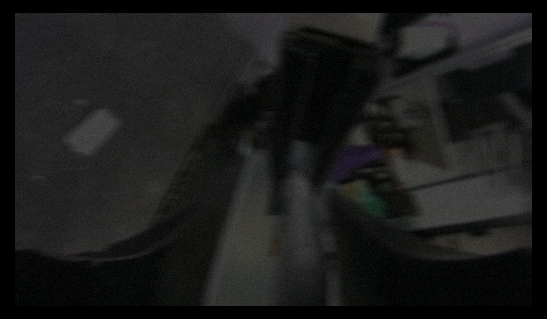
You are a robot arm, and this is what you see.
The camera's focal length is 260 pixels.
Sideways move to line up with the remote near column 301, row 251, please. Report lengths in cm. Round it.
1 centimeter right
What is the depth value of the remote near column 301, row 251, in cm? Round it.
10 centimeters
